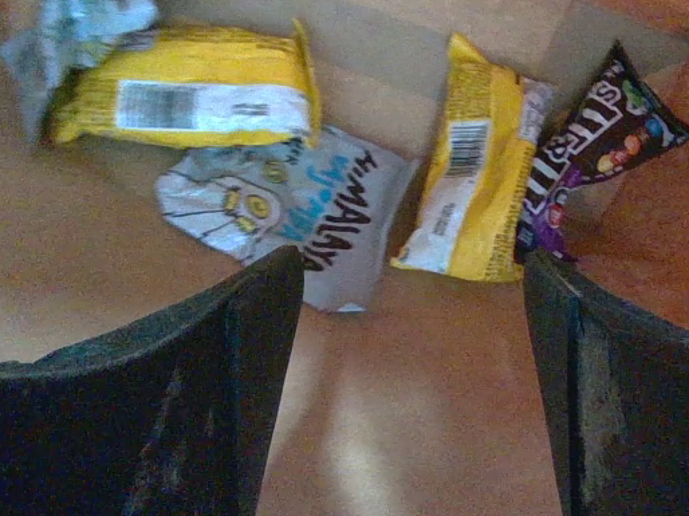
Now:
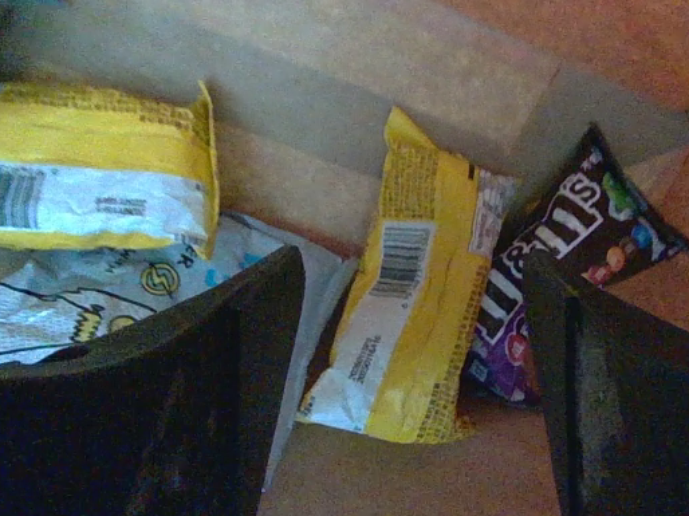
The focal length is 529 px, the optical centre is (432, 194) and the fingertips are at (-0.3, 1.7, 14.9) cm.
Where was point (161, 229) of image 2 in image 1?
[280, 126]
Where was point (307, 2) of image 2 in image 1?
out of view
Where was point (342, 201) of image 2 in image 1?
[406, 117]
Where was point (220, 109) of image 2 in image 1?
[311, 43]
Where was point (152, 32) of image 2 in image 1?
out of view
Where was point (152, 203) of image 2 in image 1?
[272, 106]
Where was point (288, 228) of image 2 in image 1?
[365, 138]
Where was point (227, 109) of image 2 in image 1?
[316, 44]
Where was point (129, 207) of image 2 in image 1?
[257, 109]
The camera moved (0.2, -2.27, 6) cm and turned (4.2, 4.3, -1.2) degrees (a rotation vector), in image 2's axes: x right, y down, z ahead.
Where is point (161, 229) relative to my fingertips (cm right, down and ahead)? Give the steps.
Match in image 1: (280, 126)
Lens distortion: small
With the camera's turn undone = (280, 126) rotated by (-4.2, -4.3, 1.2) degrees = (238, 160)
Shift in x = 238 - 161 = 77 px
Pixels from centre = 238 - 432 = -194 px
Depth = (focal length × move right - pixels from centre × move ahead) / shift = (529 × 0.2 - (-194) × 6) / 77 = (105.8 - (-1164)) / 77 = 1269.8 / 77 = 16.5 cm
Right of the camera = (x - centre x) × depth / focal length = (161 - 432) × 16.5 / 529 = -8.5 cm
Down from the camera = (y - centre y) × depth / focal length = (229 - 194) × 16.5 / 529 = 1.1 cm
Offset = (right, down, depth) - fingertips = (-8.5, 1.1, 16.5) - (-0.3, 1.7, 14.9) = (-8.2, -0.6, 1.6) cm
Between the fingers? no
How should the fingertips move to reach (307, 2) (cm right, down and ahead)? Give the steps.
Match in image 1: out of view, so can't triangulate
Depth ≈ 18.1 cm
Right of the camera = (x - centre x) × depth / focal length = (307 - 432) × 18.1 / 529 = -4.3 cm
Down from the camera = (y - centre y) × depth / focal length = (2 - 194) × 18.1 / 529 = -6.6 cm
Offset = (right, down, depth) - fingertips = (-4.3, -6.6, 18.1) - (-0.3, 1.7, 14.9) = (-4.0, -8.3, 3.2) cm
Between the fingers? no
